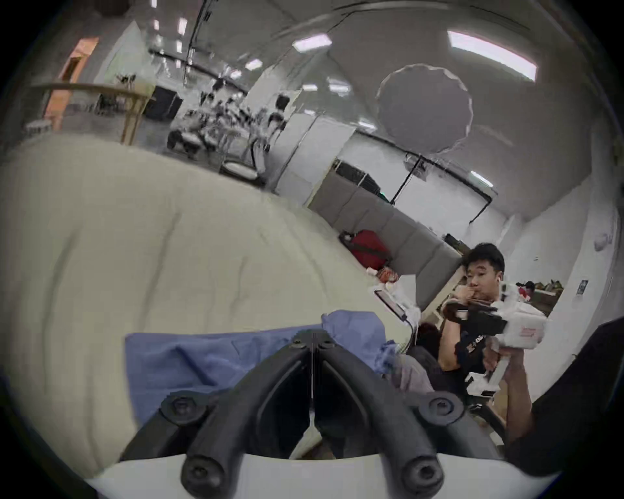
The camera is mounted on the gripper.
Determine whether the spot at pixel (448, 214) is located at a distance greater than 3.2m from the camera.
yes
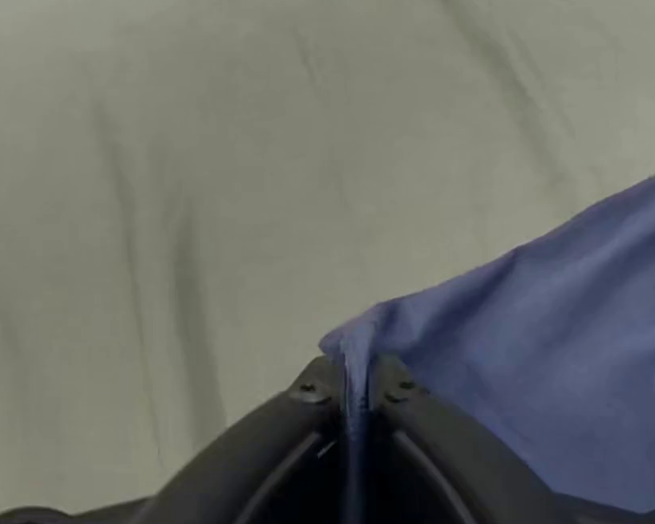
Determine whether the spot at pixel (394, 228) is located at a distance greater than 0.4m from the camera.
no
